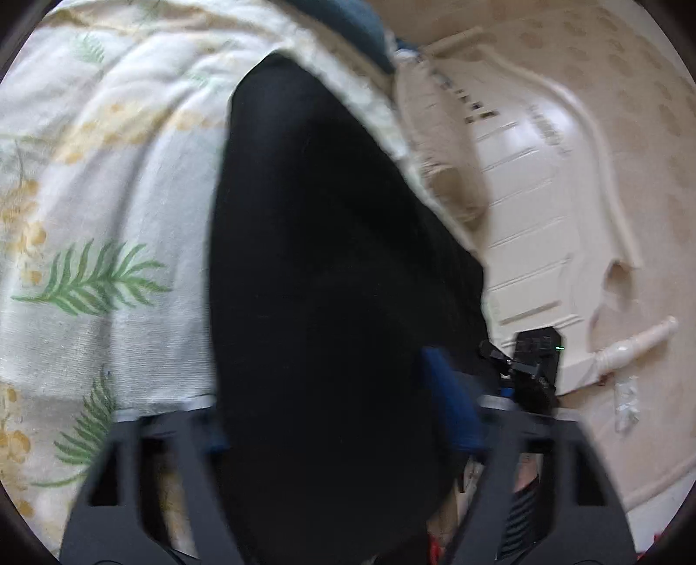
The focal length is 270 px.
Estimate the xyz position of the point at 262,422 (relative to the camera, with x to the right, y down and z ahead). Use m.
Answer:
(-0.028, 0.046, 0.076)

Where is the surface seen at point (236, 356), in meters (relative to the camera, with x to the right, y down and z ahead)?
(-0.038, 0.026, 0.084)

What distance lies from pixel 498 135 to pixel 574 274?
1.841ft

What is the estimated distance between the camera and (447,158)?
0.534m

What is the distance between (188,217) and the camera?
0.106 m

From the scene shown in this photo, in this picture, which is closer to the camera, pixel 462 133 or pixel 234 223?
pixel 234 223

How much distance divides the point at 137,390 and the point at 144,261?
0.050m

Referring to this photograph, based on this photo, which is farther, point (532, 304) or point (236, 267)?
point (532, 304)

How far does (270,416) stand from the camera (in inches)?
3.09

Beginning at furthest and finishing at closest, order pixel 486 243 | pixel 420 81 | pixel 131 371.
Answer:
pixel 486 243 → pixel 420 81 → pixel 131 371

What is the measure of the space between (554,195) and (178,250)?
952 mm

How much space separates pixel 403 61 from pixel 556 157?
59.3cm

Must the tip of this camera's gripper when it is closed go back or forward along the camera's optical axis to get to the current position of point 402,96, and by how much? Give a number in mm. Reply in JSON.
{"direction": "forward", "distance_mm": 459}

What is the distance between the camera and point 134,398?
65 mm

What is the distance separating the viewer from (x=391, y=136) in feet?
1.593

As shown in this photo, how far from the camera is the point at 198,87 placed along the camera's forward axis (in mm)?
127

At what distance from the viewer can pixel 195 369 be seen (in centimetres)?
8.9

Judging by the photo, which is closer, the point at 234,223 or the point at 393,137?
the point at 234,223

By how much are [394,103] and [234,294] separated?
2.442ft

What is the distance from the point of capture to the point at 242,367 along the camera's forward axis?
8.3 cm

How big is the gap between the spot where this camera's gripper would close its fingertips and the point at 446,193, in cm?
57.3

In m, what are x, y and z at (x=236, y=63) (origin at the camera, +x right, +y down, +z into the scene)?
(-0.101, -0.200, 0.169)

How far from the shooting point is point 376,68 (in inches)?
21.71

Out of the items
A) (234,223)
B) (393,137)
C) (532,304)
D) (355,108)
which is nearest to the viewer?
(234,223)

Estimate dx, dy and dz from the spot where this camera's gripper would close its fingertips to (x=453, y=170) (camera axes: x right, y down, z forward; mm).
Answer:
(240, -286, 409)

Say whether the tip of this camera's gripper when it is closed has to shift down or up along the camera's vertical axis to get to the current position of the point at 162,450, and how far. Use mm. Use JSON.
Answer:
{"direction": "down", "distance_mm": 17}
